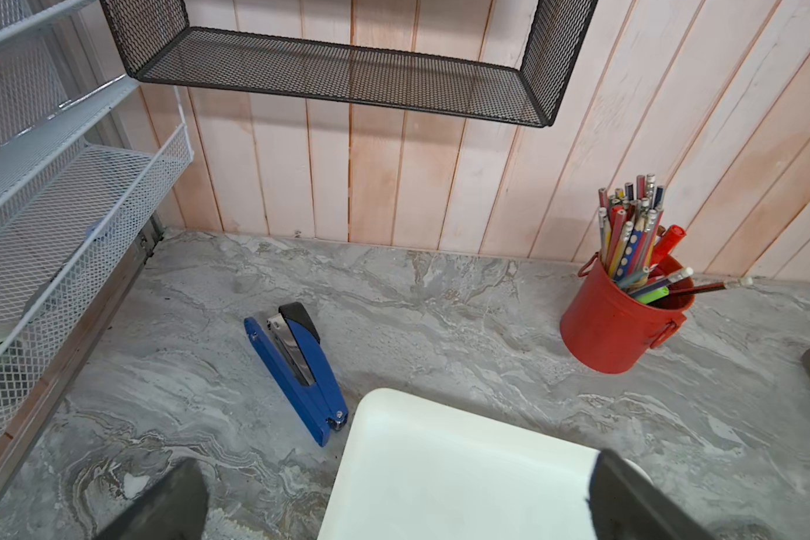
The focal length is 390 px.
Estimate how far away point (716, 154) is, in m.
0.483
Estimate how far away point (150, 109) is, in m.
0.467
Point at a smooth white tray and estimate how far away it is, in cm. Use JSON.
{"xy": [460, 493], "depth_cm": 34.9}
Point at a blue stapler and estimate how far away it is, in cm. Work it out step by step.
Location: (296, 361)
Edges: (272, 316), (339, 428)
Size in the image = √((339 − 272)² + (428 − 316)²) = 131 px
Real size ≈ 13.8 cm
Distance = focal length × real size ÷ size in the image = 390 × 13.8 ÷ 131 = 41.1 cm
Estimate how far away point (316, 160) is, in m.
0.504
